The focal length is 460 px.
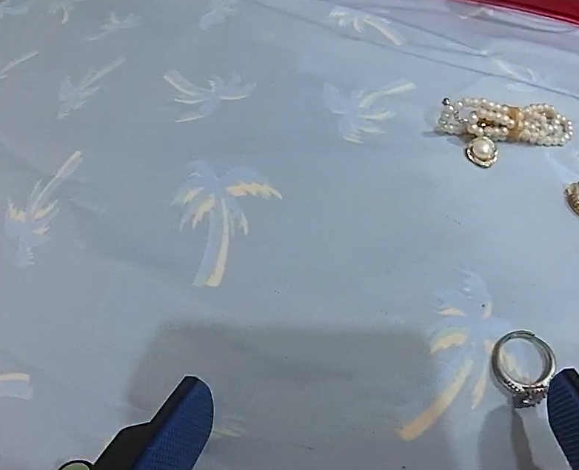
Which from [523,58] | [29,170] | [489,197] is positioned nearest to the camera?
[489,197]

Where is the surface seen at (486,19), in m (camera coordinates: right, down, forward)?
(0.122, -0.143, 0.254)

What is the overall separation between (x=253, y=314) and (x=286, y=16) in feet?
0.652

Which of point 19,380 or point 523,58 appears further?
point 523,58

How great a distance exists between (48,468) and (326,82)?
19.9 cm

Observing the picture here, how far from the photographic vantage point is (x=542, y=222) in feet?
0.503

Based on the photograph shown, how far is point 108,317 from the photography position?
146 mm

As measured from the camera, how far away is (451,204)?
16.2 centimetres

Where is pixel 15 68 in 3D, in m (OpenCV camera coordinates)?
(-0.200, -0.116, 0.267)

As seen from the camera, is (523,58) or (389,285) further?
(523,58)

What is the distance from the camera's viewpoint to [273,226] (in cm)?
16.3

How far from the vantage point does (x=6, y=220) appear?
7.05 inches

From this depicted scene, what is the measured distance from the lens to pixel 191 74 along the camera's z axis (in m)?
0.228

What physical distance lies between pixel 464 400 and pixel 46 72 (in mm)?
295

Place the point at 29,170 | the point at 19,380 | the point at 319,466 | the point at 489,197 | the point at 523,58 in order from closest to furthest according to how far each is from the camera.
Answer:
1. the point at 319,466
2. the point at 19,380
3. the point at 489,197
4. the point at 29,170
5. the point at 523,58

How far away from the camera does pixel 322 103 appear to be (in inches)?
8.01

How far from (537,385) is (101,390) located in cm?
13.6

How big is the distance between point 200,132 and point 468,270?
0.418 feet

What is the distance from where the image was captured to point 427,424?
4.57 inches

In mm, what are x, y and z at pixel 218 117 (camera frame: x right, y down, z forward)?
(-34, -54, 203)

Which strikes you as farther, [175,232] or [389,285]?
[175,232]

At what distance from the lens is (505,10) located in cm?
26.2

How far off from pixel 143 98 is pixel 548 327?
0.686 feet
